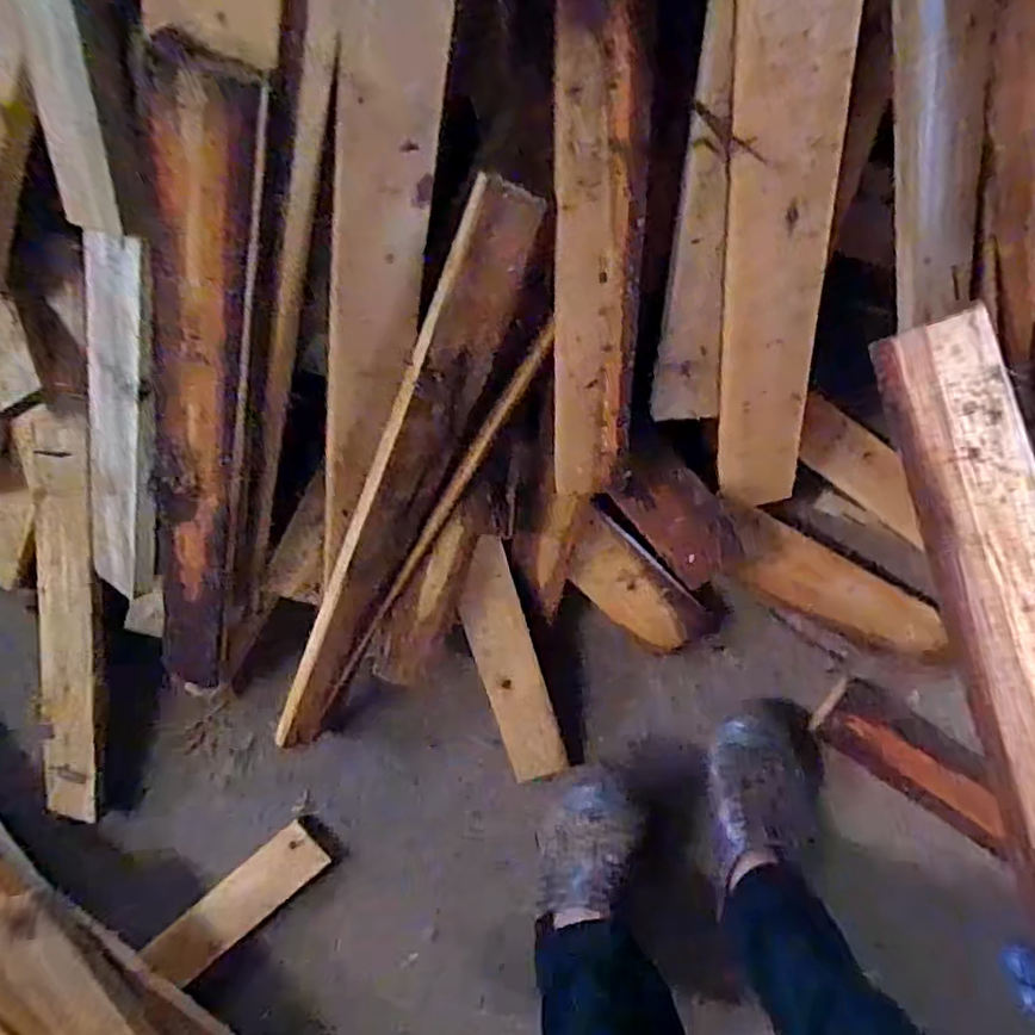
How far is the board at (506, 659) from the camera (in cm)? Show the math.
Edges: (477, 541), (549, 776)
Physical size: about 21.0 cm
Size in the image = sqrt((549 - 477)^2 + (776 - 541)^2) = 246 px
Focal length: about 690 px
Depth = focal length * physical size / size in the image = 690 * 21.0 / 246 = 58.9 cm
